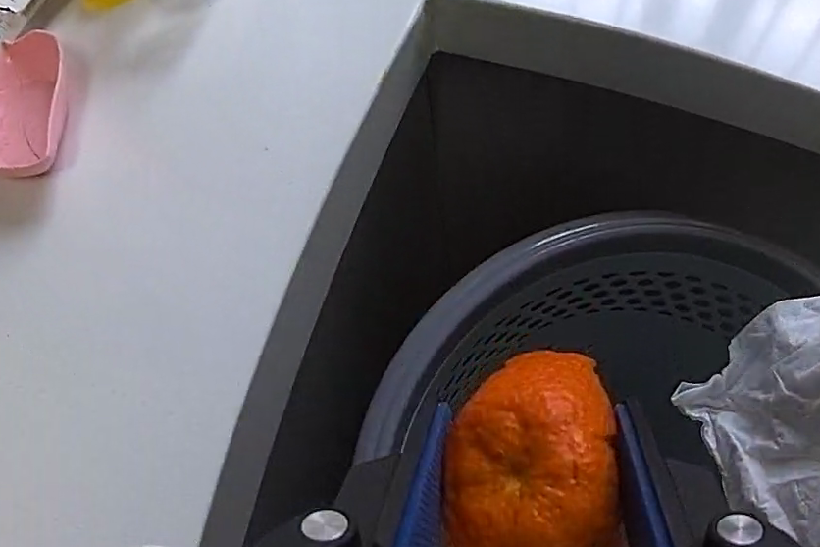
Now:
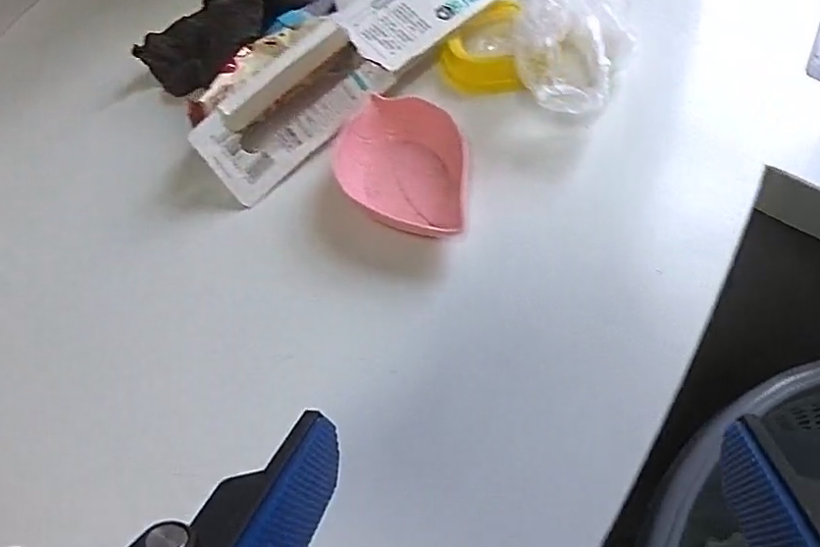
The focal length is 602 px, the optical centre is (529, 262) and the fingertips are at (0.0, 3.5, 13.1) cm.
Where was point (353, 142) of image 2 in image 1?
out of view
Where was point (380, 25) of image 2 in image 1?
out of view
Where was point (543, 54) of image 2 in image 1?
out of view
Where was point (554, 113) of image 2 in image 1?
[158, 0]
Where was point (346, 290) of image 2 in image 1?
out of view
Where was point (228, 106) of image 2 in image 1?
out of view
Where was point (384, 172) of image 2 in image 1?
[14, 122]
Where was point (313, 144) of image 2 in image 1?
out of view
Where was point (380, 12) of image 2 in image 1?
out of view
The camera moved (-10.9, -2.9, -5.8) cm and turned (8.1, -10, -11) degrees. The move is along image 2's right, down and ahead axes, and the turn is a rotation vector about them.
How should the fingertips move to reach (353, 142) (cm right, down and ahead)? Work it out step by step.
Match in image 1: out of view, so can't triangulate
Depth ≈ 29.3 cm
Right of the camera ≈ -9.0 cm
Down from the camera ≈ -6.1 cm
From the fingertips = (right, down, depth) − fingertips = (-9.0, -6.1, 29.3) − (0.0, 3.5, 13.1) = (-9.0, -9.6, 16.2) cm
Is that point where the fingertips would close? no
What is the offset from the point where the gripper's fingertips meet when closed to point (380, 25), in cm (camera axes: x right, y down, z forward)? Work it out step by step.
Match in image 1: out of view, so can't triangulate
Depth ≈ 31.0 cm
Right of the camera ≈ -8.3 cm
Down from the camera ≈ -13.2 cm
From the fingertips = (right, down, depth) − fingertips = (-8.3, -13.2, 31.0) − (0.0, 3.5, 13.1) = (-8.3, -16.7, 17.9) cm
Is that point where the fingertips would close? no
